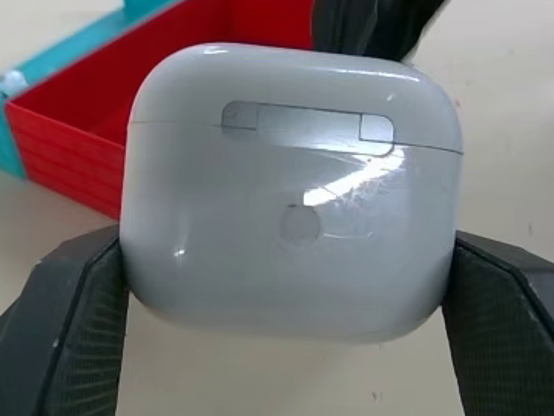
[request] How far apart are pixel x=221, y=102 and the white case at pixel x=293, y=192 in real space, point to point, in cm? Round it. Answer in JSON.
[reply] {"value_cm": 2}
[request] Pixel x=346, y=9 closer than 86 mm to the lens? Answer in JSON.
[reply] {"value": false}
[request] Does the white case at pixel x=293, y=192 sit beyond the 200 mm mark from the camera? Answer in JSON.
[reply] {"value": false}
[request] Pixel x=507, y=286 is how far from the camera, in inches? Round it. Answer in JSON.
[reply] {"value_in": 3}
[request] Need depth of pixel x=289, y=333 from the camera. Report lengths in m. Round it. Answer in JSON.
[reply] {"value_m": 0.10}
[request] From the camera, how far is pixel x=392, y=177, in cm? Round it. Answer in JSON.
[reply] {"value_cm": 9}
